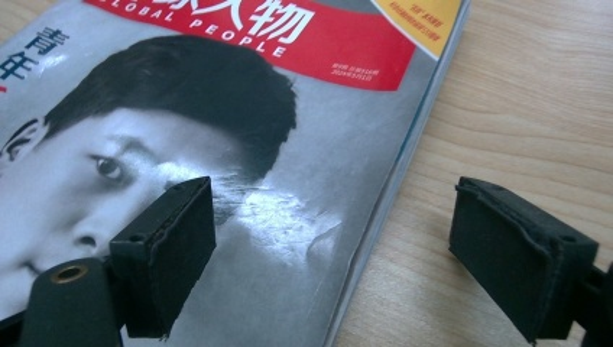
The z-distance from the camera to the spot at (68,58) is 0.156m.
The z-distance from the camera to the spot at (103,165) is 0.121m.
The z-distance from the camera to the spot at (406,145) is 0.121m.
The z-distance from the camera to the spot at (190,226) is 0.075m.
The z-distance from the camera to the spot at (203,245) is 0.084m.
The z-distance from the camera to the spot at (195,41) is 0.156m.
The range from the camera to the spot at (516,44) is 0.146m.
